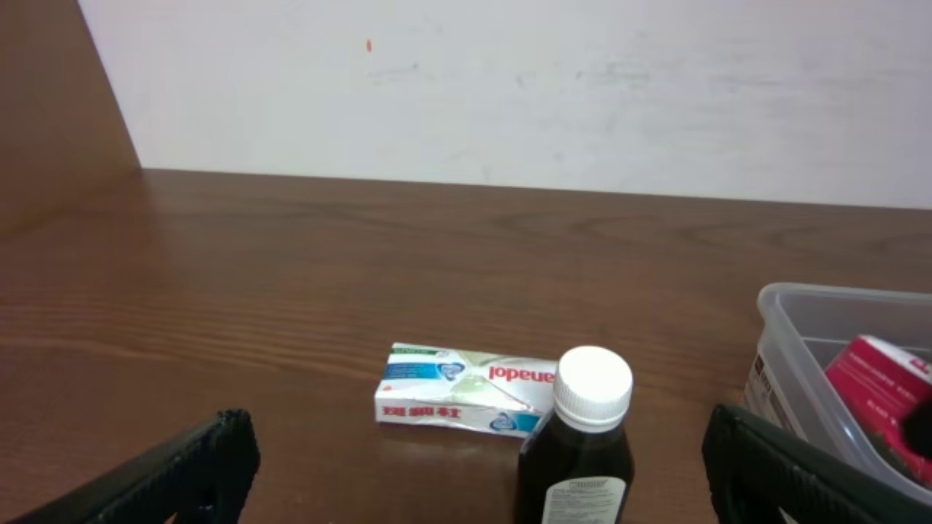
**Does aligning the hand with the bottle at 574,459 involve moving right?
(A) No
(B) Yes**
(B) Yes

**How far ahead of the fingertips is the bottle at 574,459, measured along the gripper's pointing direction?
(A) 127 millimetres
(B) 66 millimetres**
(B) 66 millimetres

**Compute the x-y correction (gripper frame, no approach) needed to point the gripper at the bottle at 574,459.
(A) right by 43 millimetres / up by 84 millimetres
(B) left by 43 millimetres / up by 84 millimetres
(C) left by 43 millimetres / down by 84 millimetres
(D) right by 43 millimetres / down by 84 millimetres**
(D) right by 43 millimetres / down by 84 millimetres

